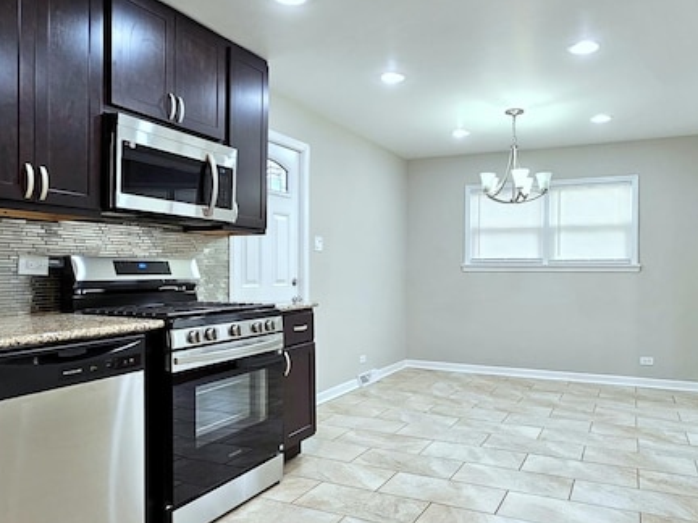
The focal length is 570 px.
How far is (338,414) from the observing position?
4616 millimetres

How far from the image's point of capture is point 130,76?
2.80 metres

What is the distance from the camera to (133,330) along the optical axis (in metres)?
2.36

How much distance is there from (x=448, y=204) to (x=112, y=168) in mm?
4594

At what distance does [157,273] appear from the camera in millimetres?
3307

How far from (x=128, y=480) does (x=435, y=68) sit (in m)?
3.02

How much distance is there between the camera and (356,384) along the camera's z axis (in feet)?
18.2

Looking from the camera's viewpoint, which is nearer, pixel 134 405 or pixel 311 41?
pixel 134 405

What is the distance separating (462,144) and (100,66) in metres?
4.14

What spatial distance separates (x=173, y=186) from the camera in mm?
3029

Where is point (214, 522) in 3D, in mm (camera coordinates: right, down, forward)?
(-631, 1229, 2706)

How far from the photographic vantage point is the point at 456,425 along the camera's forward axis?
429cm

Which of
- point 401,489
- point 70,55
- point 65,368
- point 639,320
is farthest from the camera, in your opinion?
point 639,320

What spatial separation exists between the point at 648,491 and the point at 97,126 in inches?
130

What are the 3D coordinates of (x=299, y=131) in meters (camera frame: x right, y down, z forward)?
(-0.39, -1.06, 4.76)

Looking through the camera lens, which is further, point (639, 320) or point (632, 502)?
point (639, 320)

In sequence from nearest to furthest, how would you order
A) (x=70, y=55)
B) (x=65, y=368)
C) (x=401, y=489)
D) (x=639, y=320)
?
(x=65, y=368), (x=70, y=55), (x=401, y=489), (x=639, y=320)

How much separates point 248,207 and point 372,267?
2.55m

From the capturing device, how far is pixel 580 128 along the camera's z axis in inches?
209

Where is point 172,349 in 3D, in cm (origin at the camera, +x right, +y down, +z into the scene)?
(-75, 38, 249)

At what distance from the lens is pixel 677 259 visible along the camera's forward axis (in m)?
5.57

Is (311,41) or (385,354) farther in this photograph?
(385,354)

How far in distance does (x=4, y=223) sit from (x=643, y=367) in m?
5.61
